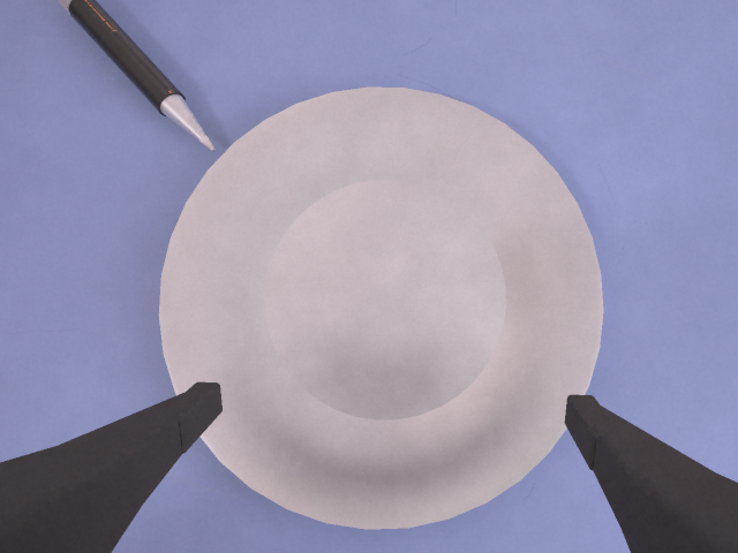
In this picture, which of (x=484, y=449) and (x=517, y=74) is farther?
(x=517, y=74)

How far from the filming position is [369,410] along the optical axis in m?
0.229

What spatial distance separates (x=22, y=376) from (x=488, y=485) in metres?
0.249

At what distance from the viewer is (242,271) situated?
0.237m

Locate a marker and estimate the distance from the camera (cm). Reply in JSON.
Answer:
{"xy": [135, 65], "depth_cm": 24.6}

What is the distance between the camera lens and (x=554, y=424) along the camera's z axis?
21.2 cm

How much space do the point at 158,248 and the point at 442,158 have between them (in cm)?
16.5

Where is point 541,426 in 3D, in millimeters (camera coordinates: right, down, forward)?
(89, 78, 213)

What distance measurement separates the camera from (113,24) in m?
0.253

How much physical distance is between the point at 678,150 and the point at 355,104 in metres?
0.196

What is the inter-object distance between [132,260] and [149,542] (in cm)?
14.6

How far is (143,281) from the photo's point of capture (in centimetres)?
24.7

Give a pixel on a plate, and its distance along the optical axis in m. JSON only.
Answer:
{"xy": [382, 307], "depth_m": 0.235}

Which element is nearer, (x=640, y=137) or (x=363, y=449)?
(x=363, y=449)

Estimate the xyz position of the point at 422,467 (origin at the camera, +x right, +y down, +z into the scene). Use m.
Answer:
(0.028, 0.097, 0.217)

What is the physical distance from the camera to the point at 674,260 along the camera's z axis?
0.235 metres

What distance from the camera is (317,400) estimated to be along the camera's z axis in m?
0.231

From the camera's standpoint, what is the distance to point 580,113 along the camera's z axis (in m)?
0.249
